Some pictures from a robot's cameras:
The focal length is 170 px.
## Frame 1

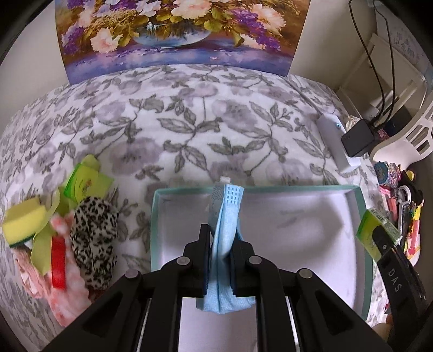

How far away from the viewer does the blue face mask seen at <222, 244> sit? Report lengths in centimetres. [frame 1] ~9.2 cm
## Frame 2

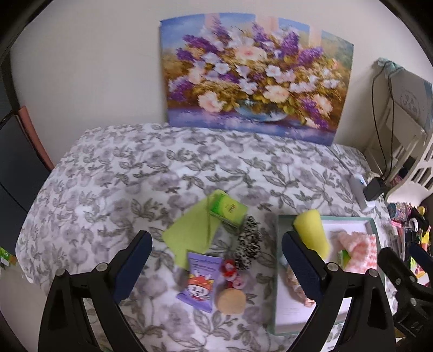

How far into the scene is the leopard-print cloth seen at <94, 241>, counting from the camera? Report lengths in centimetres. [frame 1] ~12.0 cm
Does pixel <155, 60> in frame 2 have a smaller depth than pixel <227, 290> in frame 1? no
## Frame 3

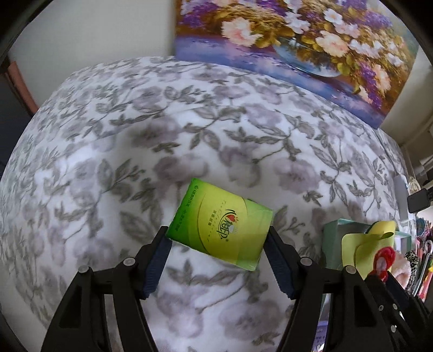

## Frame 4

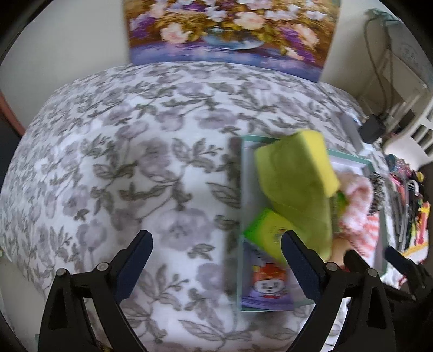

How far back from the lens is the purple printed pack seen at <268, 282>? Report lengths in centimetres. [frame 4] ~15.2 cm
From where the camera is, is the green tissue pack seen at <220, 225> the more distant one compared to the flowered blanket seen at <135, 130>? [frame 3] no
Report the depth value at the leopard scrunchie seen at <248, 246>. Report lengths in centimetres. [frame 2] ~25.8 cm
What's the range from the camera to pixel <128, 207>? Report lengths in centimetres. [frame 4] ~21.5 cm
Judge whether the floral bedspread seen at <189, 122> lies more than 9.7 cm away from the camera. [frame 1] yes
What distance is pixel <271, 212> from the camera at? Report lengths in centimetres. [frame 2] ~34.3 cm
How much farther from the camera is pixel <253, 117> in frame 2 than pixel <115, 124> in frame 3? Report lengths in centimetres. 25.3 cm
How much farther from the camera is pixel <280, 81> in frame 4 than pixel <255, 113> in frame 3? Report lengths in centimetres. 11.4 cm
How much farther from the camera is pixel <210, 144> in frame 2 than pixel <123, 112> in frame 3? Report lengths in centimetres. 24.1 cm
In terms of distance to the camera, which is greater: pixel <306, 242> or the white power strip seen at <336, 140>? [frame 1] the white power strip seen at <336, 140>
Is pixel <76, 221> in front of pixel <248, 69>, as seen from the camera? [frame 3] yes
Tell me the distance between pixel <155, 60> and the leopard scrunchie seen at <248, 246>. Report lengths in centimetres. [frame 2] ~59.4 cm
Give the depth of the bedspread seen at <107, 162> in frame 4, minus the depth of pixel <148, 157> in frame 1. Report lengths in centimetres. 4.0 cm
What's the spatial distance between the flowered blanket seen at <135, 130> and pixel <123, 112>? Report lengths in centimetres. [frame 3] ~6.9 cm
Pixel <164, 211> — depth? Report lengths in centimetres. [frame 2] ~35.0 cm
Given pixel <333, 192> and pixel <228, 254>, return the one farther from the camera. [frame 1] pixel <333, 192>
